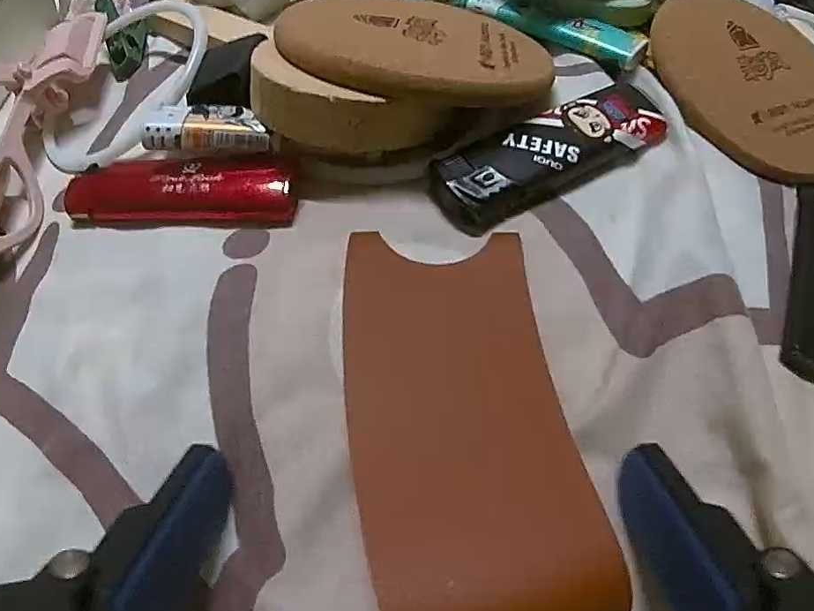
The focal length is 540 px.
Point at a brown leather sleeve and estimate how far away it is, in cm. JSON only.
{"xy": [496, 561], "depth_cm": 8.9}
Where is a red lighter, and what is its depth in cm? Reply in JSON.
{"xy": [148, 191], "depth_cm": 15.1}
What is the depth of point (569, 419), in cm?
11.7
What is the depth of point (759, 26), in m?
0.181
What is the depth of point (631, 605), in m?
0.087
